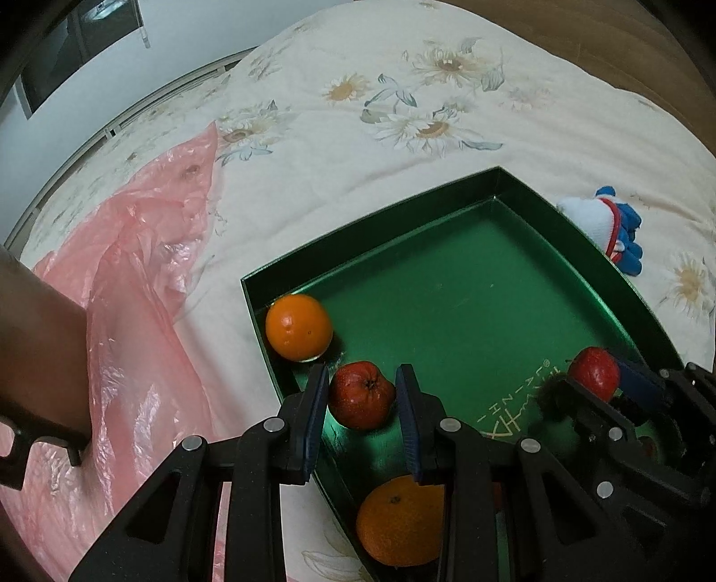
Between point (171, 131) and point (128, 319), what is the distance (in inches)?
25.01

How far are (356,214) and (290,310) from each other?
0.110 meters

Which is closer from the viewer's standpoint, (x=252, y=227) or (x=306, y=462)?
(x=306, y=462)

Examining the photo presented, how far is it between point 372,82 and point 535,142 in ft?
0.898

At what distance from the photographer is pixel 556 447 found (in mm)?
107

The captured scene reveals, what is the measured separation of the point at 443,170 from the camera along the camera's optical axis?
232mm

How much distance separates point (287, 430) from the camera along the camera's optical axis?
0.076m

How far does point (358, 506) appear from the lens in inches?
4.39

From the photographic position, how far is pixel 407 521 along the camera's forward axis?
7.6 cm

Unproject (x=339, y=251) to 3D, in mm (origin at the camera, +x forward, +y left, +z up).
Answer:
(183, 14, 34)

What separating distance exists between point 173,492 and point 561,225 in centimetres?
25.5

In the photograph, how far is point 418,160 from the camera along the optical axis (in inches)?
9.60

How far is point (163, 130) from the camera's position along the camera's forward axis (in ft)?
1.613

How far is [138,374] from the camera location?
3.89 inches

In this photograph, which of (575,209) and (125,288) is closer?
(125,288)

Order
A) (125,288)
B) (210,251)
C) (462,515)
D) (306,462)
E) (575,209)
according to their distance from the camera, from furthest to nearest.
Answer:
(210,251) → (575,209) → (125,288) → (306,462) → (462,515)

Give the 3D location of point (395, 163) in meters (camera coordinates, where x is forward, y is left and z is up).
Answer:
(0.245, -0.036, 0.137)
